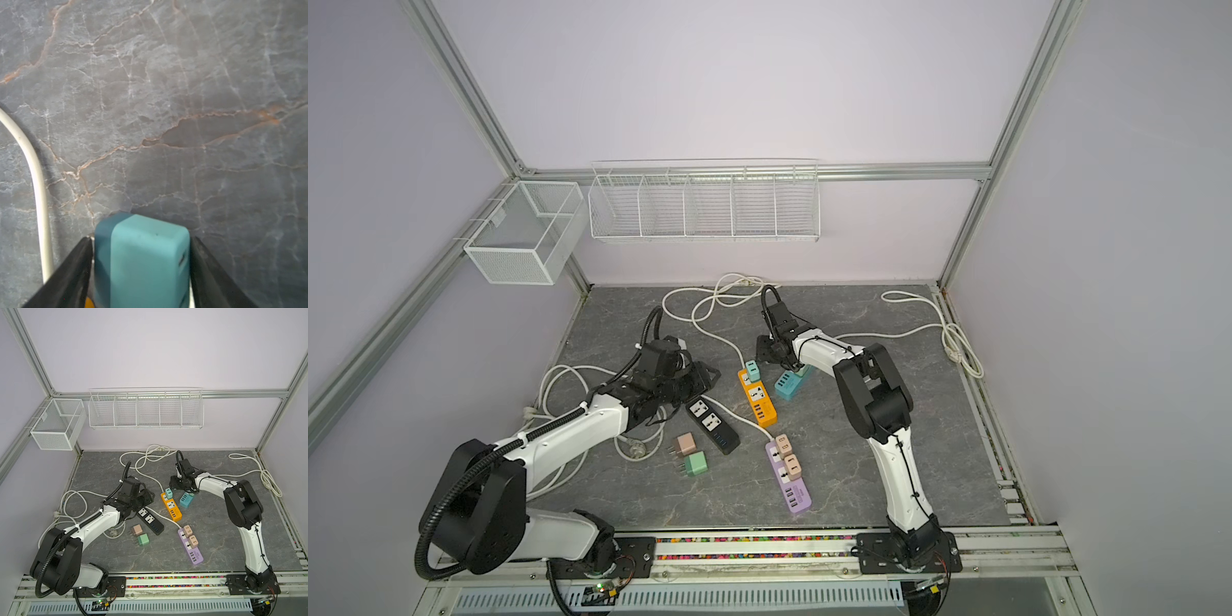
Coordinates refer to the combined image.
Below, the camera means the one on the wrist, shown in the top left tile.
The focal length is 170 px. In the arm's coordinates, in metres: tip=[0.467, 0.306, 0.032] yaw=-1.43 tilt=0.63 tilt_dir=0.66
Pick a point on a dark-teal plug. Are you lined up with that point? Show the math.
Dark-teal plug: at (144, 266)
Going straight down, the gripper lands at: (136, 247)
Gap right in the image ≈ 0.009 m
Gap up in the image ≈ 0.000 m
Image right, in the arm's axes = (cos(yaw), sin(yaw)) = (cos(-1.43), sin(-1.43)) = (0.140, -0.990)
Image up, in the arm's axes = (-sin(yaw), cos(yaw)) = (0.990, 0.140)
Move = gap right × image right + gap up × image up = 0.009 × (0.140, -0.990) + 0.000 × (0.990, 0.140) = (0.001, -0.009) m
New position = tip + move = (0.467, 0.306) + (0.001, -0.009) = (0.468, 0.297) m
Length of the move = √(0.001² + (-0.009)²) = 0.009 m
Lined up (within 0.02 m)? 0.009 < 0.02, so yes
